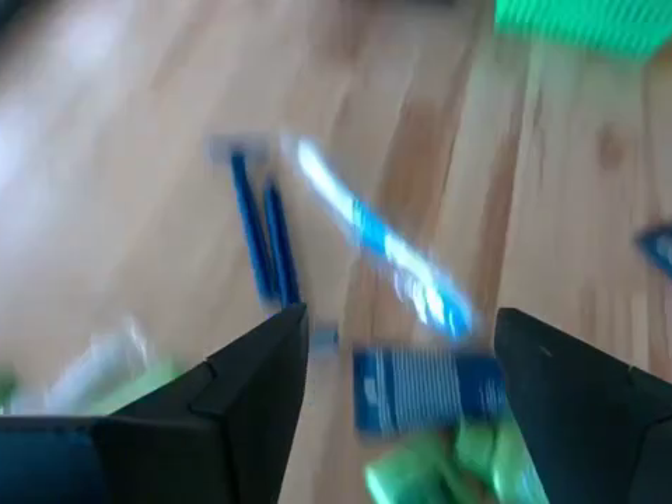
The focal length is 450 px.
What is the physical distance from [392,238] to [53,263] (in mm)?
203

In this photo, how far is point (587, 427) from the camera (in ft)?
0.224

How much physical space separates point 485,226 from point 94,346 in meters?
0.240

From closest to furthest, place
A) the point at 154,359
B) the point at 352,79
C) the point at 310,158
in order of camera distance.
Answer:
the point at 154,359 → the point at 310,158 → the point at 352,79

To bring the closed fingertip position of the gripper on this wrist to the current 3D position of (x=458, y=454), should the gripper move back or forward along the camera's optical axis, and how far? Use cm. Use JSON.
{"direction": "forward", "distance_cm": 9.9}

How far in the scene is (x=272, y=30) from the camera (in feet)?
1.219

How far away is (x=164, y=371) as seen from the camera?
0.245 meters

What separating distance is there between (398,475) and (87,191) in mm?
256

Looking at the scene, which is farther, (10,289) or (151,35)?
(151,35)

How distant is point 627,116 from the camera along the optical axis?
326 mm

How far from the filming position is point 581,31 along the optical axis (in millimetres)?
347

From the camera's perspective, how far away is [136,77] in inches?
13.72

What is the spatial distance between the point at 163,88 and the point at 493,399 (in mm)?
308

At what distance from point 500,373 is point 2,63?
0.413m

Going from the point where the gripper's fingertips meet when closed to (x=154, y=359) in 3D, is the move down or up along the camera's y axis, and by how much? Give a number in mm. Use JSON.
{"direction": "down", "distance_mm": 38}

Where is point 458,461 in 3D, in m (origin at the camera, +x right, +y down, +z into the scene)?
(0.057, 0.097, 0.206)

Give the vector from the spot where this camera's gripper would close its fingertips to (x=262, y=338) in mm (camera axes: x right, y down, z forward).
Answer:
(-31, -4, -21)

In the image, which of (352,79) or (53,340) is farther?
(352,79)

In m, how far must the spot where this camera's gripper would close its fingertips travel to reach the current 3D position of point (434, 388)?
0.130

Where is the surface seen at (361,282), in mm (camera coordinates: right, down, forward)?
(16, 18, 269)

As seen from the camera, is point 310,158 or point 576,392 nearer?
point 576,392

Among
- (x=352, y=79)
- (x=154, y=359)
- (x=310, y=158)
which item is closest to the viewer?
(x=154, y=359)

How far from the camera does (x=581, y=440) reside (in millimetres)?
70

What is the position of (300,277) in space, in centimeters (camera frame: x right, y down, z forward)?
(-2.1, 1.5, 27.2)

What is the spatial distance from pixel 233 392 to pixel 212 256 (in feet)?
0.727

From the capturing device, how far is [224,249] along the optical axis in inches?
11.06

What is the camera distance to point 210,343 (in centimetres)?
25.4
